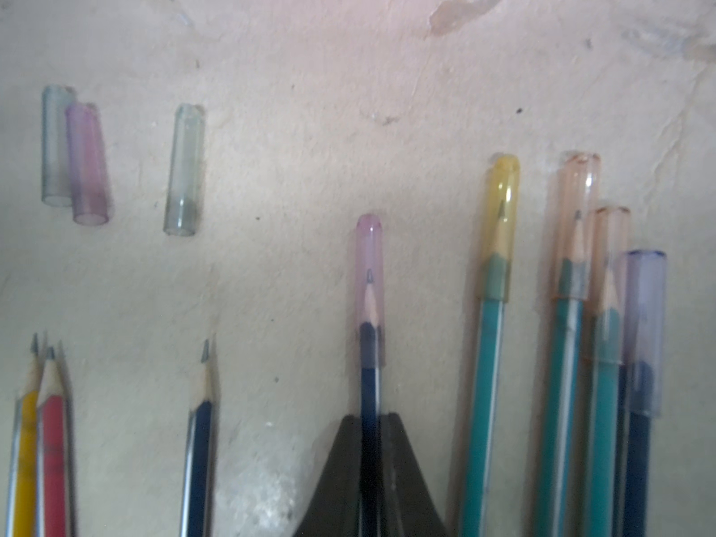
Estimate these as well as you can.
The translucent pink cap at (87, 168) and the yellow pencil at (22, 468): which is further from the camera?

The translucent pink cap.

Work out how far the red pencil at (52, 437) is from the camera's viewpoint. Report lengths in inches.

About 4 inches.

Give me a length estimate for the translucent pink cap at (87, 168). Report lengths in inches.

About 2 inches.

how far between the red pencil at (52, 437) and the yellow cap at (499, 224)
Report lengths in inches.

About 7 inches.

